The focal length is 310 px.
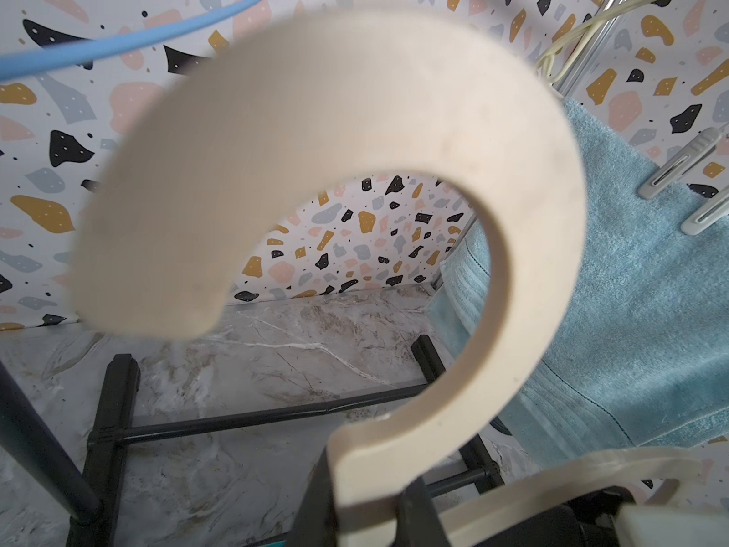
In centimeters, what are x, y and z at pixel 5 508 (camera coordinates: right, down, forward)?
(-39.8, 24.3, 32.3)

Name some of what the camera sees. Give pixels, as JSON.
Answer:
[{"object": "cream hanger", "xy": [521, 237]}]

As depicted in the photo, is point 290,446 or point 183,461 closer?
point 183,461

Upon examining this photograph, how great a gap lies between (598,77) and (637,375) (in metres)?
0.56

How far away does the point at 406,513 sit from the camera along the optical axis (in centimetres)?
6.3

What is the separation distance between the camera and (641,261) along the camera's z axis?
28.1cm

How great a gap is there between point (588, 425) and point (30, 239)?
67.2 centimetres

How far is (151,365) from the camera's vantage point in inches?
18.97

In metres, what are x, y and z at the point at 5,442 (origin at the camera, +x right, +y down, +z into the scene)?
(-0.233, 0.102, 0.191)

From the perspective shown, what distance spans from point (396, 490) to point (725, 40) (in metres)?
0.76

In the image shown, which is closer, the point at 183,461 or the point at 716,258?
the point at 716,258

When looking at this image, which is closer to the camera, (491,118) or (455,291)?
(491,118)

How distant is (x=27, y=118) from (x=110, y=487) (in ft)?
1.27

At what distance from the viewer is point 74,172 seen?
356 mm

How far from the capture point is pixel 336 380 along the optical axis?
1.898 feet

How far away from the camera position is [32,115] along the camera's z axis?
1.013 ft

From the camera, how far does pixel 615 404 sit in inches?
11.81

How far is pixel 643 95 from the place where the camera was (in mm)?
545
